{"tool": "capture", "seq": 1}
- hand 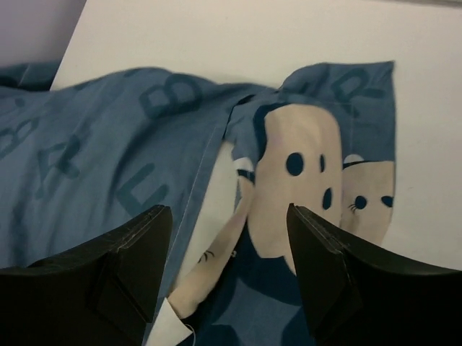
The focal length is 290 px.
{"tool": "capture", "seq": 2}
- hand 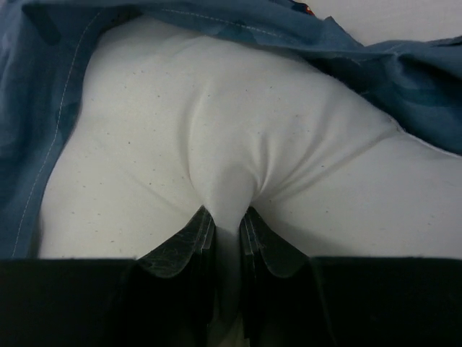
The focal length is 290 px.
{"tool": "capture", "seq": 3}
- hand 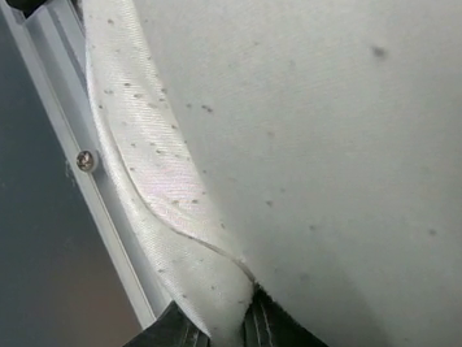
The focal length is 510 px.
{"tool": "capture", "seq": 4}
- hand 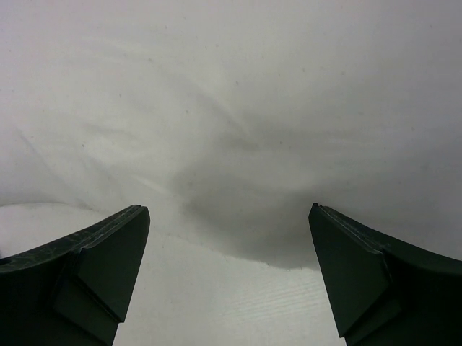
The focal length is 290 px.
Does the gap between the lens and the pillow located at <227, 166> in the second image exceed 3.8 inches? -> yep
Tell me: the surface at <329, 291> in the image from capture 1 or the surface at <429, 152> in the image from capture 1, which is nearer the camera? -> surface at <329, 291> in the image from capture 1
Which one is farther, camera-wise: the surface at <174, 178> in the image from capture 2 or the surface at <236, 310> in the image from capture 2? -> surface at <174, 178> in the image from capture 2
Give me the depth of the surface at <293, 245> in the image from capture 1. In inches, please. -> 5.3
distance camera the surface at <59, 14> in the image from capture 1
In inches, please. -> 20.1
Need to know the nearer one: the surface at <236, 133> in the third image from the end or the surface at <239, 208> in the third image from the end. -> surface at <239, 208> in the third image from the end
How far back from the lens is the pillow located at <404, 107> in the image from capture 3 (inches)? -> 7.3
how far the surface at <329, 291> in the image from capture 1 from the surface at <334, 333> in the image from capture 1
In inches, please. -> 0.5
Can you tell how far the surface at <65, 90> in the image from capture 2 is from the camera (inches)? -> 8.8
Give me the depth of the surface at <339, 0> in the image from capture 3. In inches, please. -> 7.6
